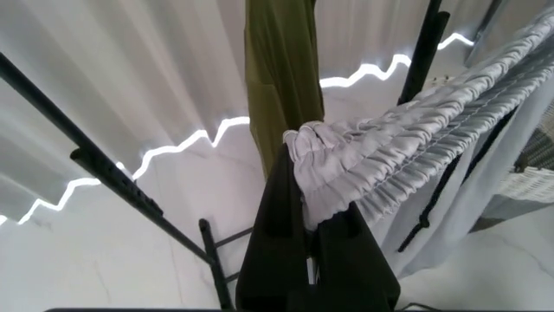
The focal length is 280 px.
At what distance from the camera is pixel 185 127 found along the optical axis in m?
1.359

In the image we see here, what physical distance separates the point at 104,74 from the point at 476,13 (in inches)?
72.39

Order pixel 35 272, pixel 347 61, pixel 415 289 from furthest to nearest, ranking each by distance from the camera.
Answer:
1. pixel 347 61
2. pixel 35 272
3. pixel 415 289

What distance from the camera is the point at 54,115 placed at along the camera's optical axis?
1.382ft

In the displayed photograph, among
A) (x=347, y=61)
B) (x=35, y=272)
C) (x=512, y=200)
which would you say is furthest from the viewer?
(x=347, y=61)

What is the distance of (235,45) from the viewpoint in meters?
1.138

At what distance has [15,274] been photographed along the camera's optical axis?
1.132 m

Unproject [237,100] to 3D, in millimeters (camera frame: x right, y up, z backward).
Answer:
(-178, 278, -1361)

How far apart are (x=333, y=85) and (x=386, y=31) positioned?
36.1cm

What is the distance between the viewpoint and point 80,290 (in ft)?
3.486

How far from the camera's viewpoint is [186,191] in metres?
1.266

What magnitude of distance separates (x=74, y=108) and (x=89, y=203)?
0.462 metres

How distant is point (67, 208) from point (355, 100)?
147.8cm

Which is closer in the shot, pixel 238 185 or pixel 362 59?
pixel 238 185

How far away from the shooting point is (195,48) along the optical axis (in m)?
1.093

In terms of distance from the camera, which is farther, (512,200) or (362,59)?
(362,59)

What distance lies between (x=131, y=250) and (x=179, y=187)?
1.048ft

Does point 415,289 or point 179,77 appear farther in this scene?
point 179,77

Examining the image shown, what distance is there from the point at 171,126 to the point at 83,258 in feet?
2.141

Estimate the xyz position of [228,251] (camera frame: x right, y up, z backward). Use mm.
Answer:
(-175, -359, -1086)

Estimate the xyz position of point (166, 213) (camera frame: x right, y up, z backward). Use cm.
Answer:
(-46.6, -23.8, -121.7)

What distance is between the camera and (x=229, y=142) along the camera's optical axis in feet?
4.603

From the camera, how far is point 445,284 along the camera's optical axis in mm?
938
